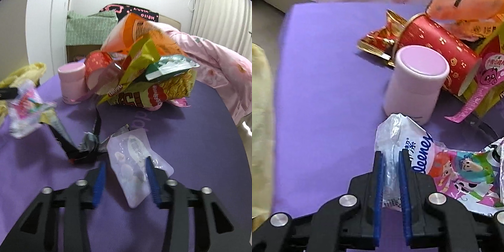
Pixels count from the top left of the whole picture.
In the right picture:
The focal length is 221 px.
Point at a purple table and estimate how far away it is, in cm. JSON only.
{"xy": [327, 92], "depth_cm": 23.3}
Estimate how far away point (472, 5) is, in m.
0.200
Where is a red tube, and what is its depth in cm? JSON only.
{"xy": [438, 49], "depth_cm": 21.4}
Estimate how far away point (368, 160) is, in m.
0.188
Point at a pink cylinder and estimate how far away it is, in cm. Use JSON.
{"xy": [416, 88], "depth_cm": 18.4}
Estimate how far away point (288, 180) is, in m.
0.159
